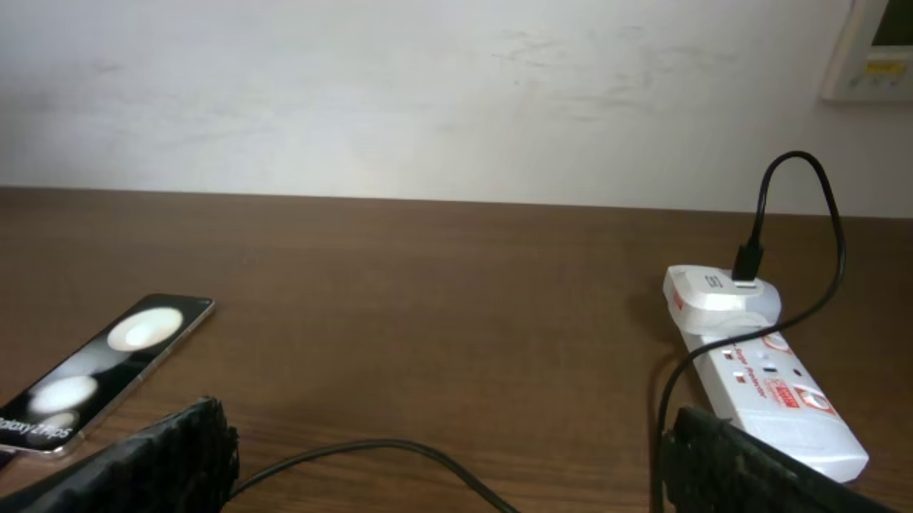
Aligning the TCP with the phone requires a shift to the left.
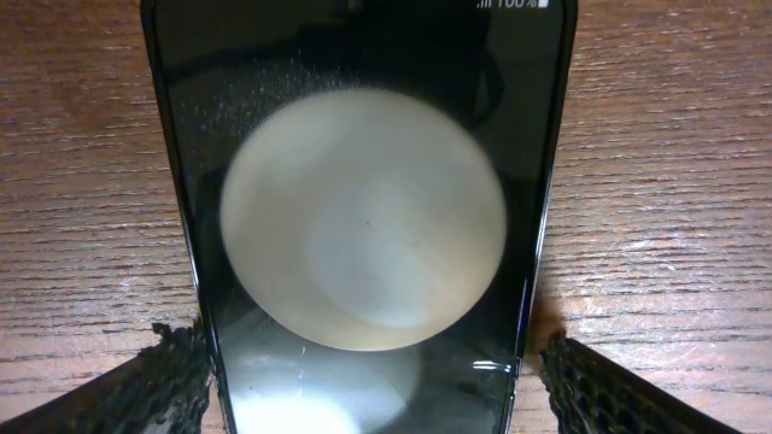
Aligning the TCP with the phone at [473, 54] requires a shift to the right.
